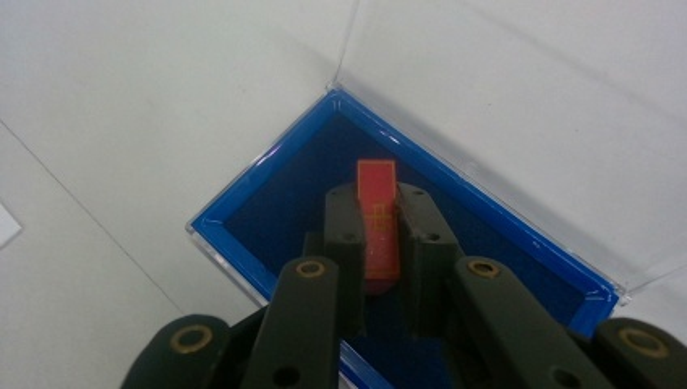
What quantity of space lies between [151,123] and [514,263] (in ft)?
0.551

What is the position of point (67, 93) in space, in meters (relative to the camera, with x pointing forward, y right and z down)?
(0.173, -0.136, -0.050)

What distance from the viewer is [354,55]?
0.179 metres

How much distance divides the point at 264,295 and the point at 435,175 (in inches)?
3.06

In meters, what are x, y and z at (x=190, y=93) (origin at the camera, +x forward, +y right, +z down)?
(0.172, -0.075, -0.049)

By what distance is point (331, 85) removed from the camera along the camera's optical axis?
0.567 feet

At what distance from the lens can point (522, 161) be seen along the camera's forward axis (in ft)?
0.513

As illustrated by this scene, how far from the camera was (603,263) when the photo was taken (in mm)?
140

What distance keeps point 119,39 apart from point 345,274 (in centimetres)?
18.8

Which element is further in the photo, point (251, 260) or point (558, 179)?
point (558, 179)

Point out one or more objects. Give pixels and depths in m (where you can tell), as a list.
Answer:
- open clear lid [501,98]
- small red card [376,213]: 0.095 m
- blue tray [243,201]: 0.135 m

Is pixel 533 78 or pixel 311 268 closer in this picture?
pixel 311 268

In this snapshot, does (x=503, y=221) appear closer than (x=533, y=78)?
Yes

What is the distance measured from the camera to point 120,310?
0.136m

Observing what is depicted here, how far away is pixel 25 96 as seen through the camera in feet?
0.564

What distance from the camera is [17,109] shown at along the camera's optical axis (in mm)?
169

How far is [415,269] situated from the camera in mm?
76

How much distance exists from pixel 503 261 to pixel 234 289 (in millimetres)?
102
